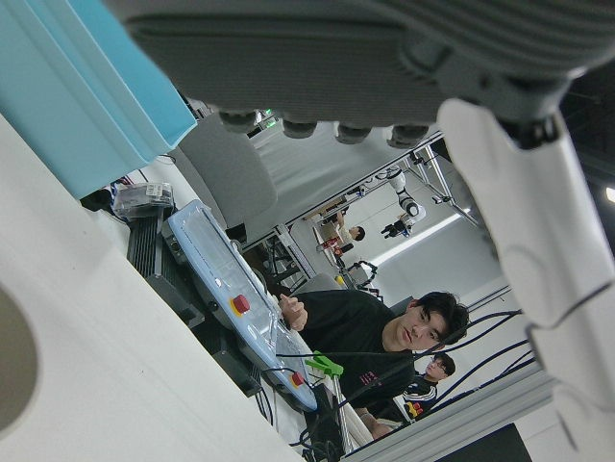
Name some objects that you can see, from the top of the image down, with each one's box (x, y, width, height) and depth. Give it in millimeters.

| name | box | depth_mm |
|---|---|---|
| light blue plastic bin | [0, 0, 196, 198] | 443 |
| gray office chair | [170, 114, 107, 114] | 1767 |
| clear plastic package | [112, 183, 62, 35] | 729 |
| light blue control panel | [167, 200, 150, 211] | 701 |

